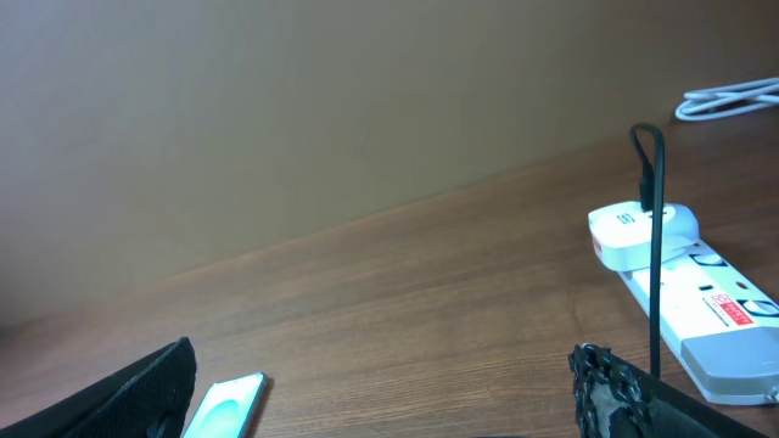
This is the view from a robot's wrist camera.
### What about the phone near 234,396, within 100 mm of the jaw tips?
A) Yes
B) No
B)

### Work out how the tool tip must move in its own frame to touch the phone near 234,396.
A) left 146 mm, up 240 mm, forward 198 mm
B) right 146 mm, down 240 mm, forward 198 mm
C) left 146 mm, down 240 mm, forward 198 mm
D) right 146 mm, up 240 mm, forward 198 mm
C)

